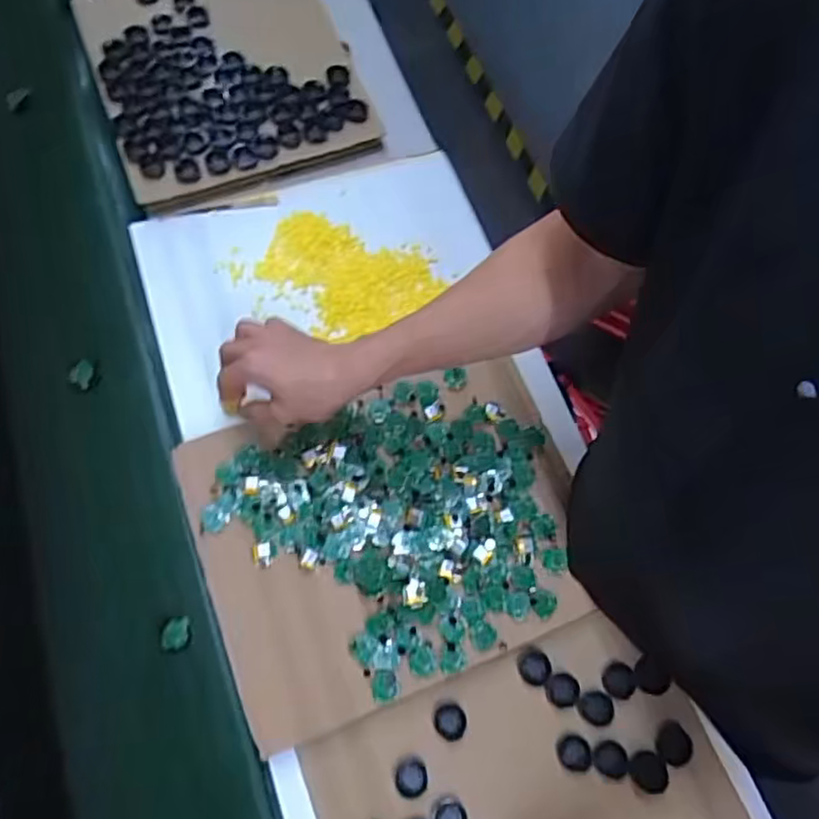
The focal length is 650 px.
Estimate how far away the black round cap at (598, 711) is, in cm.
59.6
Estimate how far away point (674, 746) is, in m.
0.577
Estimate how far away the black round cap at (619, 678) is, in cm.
60.6
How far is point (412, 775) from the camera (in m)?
0.559
